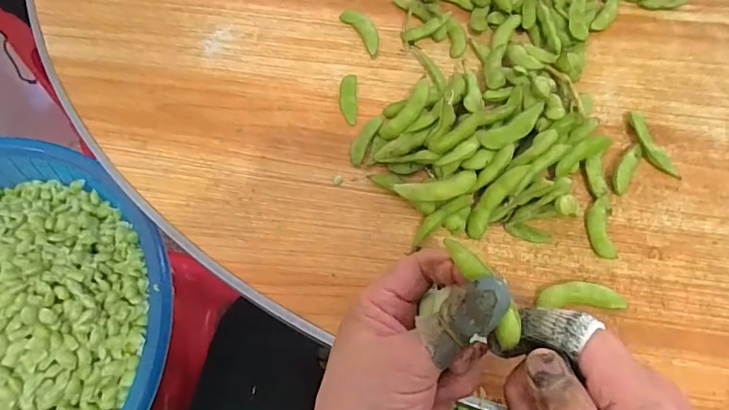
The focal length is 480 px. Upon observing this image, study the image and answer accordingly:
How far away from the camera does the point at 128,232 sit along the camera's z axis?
477 mm

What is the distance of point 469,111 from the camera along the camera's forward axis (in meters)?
0.32

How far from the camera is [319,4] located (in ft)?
1.33

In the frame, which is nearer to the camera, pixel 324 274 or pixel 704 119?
pixel 324 274

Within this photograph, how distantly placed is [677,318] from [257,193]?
0.28 m

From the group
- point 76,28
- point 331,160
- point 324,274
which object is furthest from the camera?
point 76,28

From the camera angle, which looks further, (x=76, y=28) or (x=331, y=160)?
(x=76, y=28)

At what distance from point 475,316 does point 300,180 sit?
0.17m

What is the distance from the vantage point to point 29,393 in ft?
1.25

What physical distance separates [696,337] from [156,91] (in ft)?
1.34

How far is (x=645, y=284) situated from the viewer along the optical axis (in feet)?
0.99

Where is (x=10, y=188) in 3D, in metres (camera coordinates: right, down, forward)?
(-0.395, -0.019, 0.538)

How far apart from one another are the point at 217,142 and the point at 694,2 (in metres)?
0.42

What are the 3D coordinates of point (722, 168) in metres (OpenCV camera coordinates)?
(0.256, -0.026, 0.333)

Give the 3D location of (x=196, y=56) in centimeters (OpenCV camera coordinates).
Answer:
(-13.6, -12.1, 38.5)

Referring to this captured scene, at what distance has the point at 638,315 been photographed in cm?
29.4

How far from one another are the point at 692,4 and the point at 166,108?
0.45 metres

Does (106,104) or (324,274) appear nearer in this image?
(324,274)

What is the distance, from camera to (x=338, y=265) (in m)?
0.31

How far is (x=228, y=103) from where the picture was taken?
36.8 cm

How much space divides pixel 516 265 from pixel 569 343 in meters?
0.10

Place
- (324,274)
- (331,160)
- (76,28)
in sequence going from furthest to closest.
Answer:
(76,28) > (331,160) > (324,274)

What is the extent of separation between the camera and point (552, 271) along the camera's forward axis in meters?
0.31
